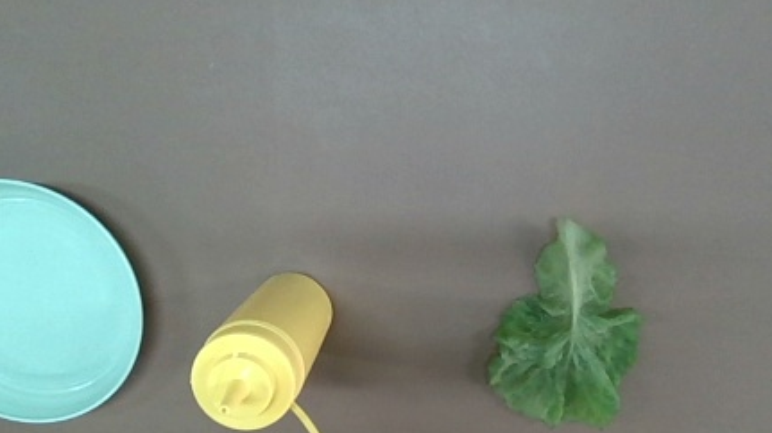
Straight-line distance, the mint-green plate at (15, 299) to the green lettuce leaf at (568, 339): 44.8 centimeters.
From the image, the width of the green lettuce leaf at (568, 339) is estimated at 10.9 centimeters.
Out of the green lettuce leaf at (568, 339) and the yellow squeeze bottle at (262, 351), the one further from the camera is the green lettuce leaf.
